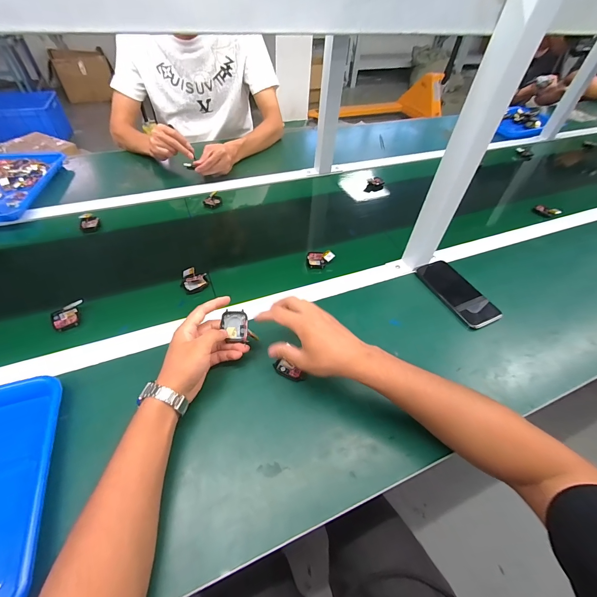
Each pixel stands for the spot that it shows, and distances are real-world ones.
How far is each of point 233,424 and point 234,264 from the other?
99.9 centimetres

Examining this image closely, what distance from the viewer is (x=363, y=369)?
35.1cm

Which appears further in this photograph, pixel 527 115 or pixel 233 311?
pixel 527 115

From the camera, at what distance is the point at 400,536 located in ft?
1.65

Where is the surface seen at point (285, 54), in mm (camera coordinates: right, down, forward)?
(-92, -1727, 2099)

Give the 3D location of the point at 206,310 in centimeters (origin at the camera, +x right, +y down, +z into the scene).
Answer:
(-12.9, 1.7, 41.3)

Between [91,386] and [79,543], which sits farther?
[91,386]

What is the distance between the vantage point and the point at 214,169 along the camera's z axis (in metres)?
0.77

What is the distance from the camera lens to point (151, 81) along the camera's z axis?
0.86m

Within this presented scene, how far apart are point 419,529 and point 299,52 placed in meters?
2.68

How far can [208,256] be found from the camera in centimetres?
126.3

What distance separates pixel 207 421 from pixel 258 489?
0.10 meters

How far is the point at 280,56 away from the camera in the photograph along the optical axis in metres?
2.12

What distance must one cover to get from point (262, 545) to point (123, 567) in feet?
0.42

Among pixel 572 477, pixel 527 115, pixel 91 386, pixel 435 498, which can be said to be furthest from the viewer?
pixel 527 115

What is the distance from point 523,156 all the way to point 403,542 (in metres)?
1.14

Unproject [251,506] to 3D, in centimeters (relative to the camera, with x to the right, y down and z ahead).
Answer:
(-5.3, 23.3, 33.2)

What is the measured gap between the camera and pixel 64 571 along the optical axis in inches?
9.58

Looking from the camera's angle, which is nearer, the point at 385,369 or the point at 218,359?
the point at 385,369

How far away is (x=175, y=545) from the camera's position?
0.30m

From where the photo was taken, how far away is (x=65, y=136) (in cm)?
211.0

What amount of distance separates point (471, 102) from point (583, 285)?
0.42 metres

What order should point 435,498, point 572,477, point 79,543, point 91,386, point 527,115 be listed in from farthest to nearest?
point 527,115, point 435,498, point 91,386, point 572,477, point 79,543
